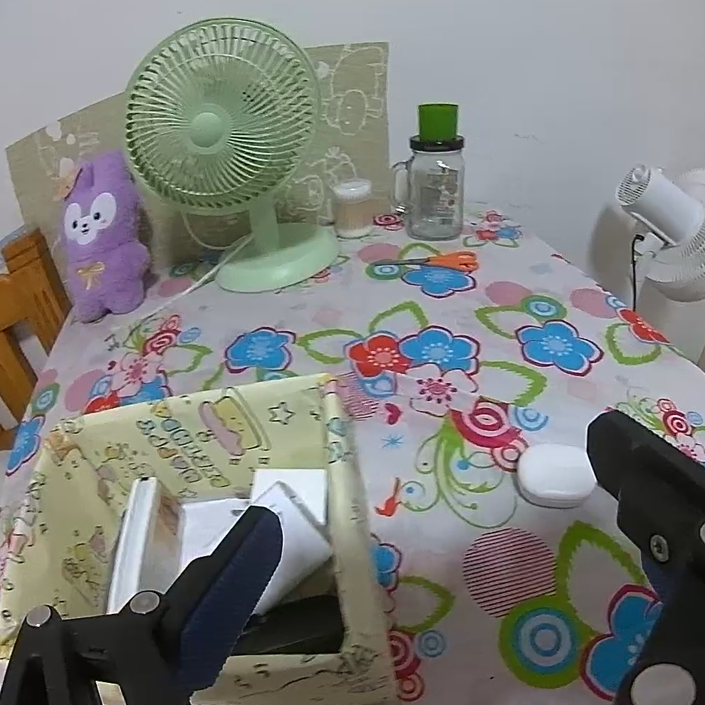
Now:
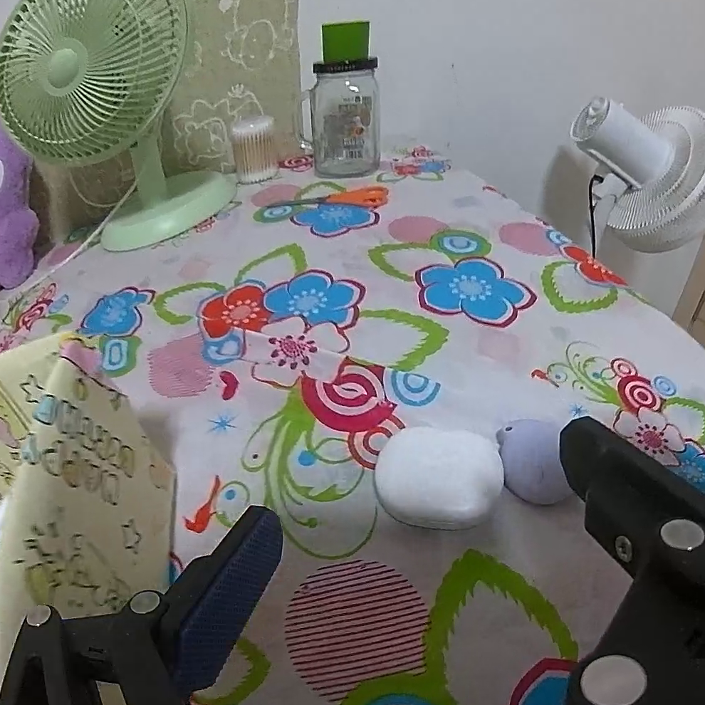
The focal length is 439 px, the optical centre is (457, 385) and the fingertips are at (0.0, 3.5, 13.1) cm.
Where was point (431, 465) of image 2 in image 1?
[551, 468]
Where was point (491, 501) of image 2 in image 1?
[590, 490]
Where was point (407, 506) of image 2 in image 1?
[539, 493]
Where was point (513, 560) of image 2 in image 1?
[603, 526]
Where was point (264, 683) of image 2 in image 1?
[451, 610]
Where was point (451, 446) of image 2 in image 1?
[562, 457]
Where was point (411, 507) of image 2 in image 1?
[542, 494]
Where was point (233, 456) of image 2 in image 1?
[407, 464]
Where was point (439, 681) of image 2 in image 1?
[565, 598]
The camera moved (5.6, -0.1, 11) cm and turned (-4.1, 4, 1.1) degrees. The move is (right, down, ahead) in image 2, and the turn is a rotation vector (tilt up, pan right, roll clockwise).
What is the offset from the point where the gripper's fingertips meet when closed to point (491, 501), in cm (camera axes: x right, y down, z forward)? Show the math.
In image 1: (590, 490)
Lens distortion: too large to triangulate
Depth ≈ 17.7 cm
Right of the camera = (x - centre x) · depth / focal length = (491 - 457) · 17.7 / 439 = 1.4 cm
Down from the camera = (y - centre y) · depth / focal length = (501 - 385) · 17.7 / 439 = 4.7 cm
Offset = (right, down, depth) - fingertips = (1.4, 4.7, 17.7) - (0.0, 3.5, 13.1) = (1.4, 1.2, 4.6) cm
Between the fingers? no
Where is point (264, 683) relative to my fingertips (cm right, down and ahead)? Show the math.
In image 1: (451, 610)
Lens distortion: too large to triangulate
Depth ≈ 12.7 cm
Right of the camera ≈ -7.4 cm
Down from the camera ≈ 11.4 cm
Offset = (right, down, depth) - fingertips = (-7.4, 11.4, 12.7) - (0.0, 3.5, 13.1) = (-7.4, 7.9, -0.4) cm
Between the fingers? no
